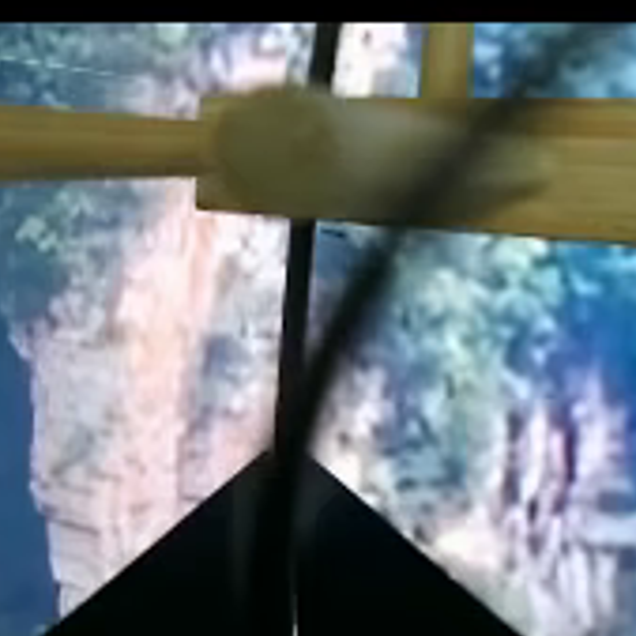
Which one is more in the foreground, the point at (122, 310) or the point at (524, 622)? -> the point at (524, 622)
Tell me the distance from the viewpoint to the point at (615, 423). No need to be exact. Spell it out. -> six inches
Along the viewing direction, how far away is the point at (581, 400)? No need to be exact. Spell it out. -> six inches
What is the direct line distance between the point at (524, 622) and the point at (43, 261)? No need to be exact. Spell it out. -> five inches
what is distance of the point at (159, 397) to the camera
No need to be exact. Spell it out. -> seven inches
Straight-line distance, the point at (1, 47) to the point at (615, 423)? No need to be exact. Spell it out. -> six inches
At what distance from the camera does the point at (43, 261) appear? No need to be exact. Spell it out. -> seven inches
